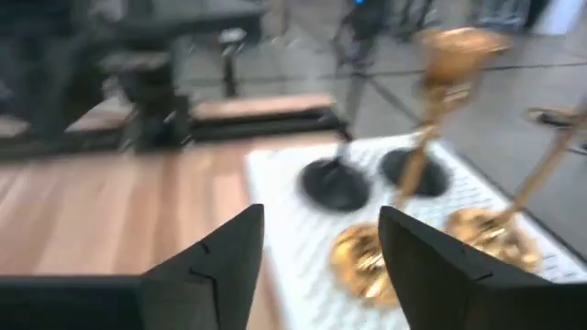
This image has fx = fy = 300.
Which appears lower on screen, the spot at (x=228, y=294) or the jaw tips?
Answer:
In the picture, the spot at (x=228, y=294) appears lower than the jaw tips.
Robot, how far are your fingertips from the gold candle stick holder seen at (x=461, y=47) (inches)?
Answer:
That's about 3 in.
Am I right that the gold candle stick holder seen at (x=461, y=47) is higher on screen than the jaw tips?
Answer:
Yes.
